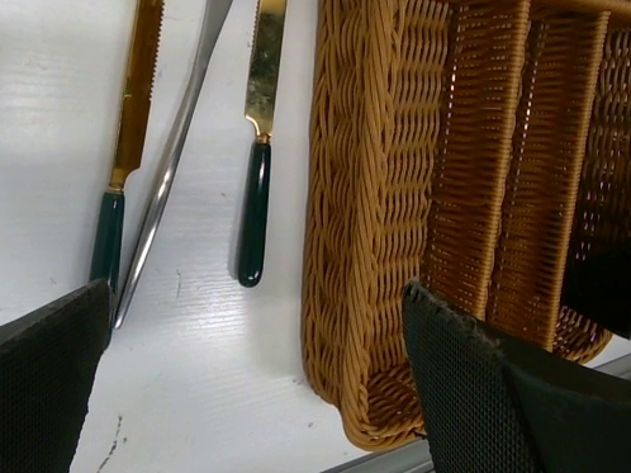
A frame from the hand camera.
finger-to-blade at (264,74) gap	15.0 centimetres
